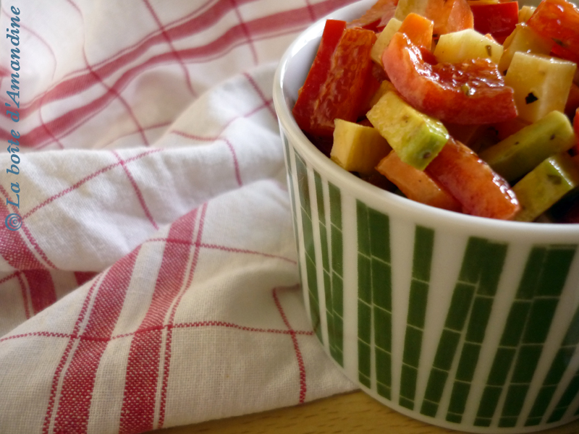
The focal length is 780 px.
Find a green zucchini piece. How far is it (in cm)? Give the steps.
Location: (530, 146)
Edge pixels: (491, 167), (571, 124)
Size in pixels = √((571 - 491)² + (167 - 124)²) = 91 px
Actual size ≈ 1.8 cm
Distance from the camera = focal length × actual size / size in pixels = 780 × 1.8 / 91 = 15.4 cm
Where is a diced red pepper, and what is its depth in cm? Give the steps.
Location: (449, 86)
Edge pixels: (382, 60), (517, 113)
Size in pixels = √((517 - 382)² + (113 - 60)²) = 145 px
Actual size ≈ 3.0 cm
Distance from the camera = focal length × actual size / size in pixels = 780 × 3.0 / 145 = 16.1 cm
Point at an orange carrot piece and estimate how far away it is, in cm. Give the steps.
Location: (416, 183)
Edge pixels: (381, 160), (459, 210)
Size in pixels = √((459 - 381)² + (210 - 160)²) = 93 px
Actual size ≈ 1.9 cm
Distance from the camera = focal length × actual size / size in pixels = 780 × 1.9 / 93 = 15.9 cm
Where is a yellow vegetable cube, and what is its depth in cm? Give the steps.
Location: (467, 47)
Edge pixels: (434, 48), (502, 48)
Size in pixels = 502 - 434 = 68 px
Actual size ≈ 1.5 cm
Distance from the camera = focal length × actual size / size in pixels = 780 × 1.5 / 68 = 17.2 cm
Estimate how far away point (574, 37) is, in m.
0.17
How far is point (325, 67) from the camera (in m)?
0.18
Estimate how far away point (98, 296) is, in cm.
21.9
